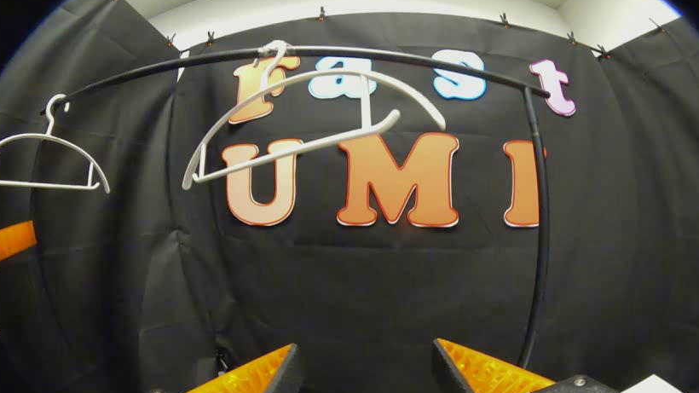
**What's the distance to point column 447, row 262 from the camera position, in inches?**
The depth is 32 inches.

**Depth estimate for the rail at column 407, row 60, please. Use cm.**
Its depth is about 37 centimetres.

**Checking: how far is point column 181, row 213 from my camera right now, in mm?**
Roughly 965 millimetres.

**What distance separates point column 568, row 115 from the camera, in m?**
0.85 metres or so.

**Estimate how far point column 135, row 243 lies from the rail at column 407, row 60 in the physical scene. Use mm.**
It's about 1053 millimetres.

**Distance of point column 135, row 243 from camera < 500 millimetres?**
No

